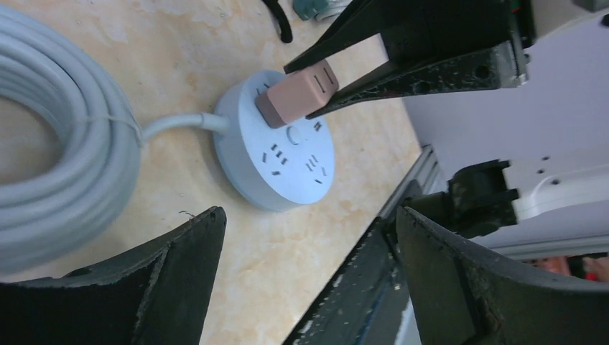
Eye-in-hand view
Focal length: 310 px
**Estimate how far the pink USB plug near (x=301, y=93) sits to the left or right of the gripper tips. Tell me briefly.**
0.5 centimeters to the left.

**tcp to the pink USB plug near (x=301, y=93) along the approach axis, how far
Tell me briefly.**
Looks like 8.3 centimeters.

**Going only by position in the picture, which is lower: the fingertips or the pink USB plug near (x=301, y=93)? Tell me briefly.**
The fingertips are lower in the picture.

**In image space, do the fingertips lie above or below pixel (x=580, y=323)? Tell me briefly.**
In the picture, the fingertips are above pixel (x=580, y=323).

